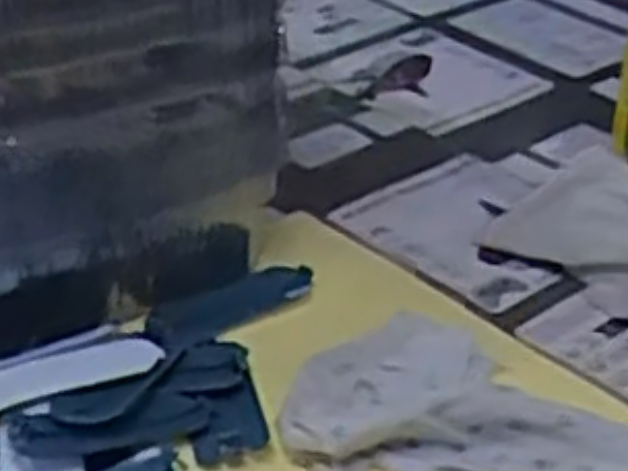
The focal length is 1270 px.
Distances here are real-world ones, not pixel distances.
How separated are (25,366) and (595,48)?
1.771 ft

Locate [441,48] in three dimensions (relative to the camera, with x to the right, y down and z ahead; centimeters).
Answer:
(9.3, -13.7, 91.9)

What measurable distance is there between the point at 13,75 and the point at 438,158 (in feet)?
1.073

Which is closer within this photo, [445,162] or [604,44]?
[445,162]

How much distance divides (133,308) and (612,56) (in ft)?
1.490

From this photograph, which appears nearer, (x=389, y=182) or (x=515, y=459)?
(x=515, y=459)

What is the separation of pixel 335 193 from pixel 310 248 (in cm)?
7.9

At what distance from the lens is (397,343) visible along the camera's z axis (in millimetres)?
594

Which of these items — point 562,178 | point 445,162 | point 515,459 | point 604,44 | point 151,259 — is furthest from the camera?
point 604,44

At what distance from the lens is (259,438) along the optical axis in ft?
1.749

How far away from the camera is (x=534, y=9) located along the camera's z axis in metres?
0.989

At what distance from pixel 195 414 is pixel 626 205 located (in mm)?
261

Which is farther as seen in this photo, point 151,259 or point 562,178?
point 562,178

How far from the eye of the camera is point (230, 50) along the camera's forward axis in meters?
0.575

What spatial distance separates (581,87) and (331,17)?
210 mm

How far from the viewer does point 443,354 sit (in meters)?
0.592

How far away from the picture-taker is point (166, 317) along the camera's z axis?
24.18 inches

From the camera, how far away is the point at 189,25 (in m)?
0.554

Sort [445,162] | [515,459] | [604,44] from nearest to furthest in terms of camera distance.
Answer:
[515,459] → [445,162] → [604,44]

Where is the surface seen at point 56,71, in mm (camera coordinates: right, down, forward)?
(-106, -68, 533)

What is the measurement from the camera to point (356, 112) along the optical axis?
0.838 meters

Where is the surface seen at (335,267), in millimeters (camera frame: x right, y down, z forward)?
(11, 17, 659)

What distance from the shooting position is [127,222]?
596 millimetres
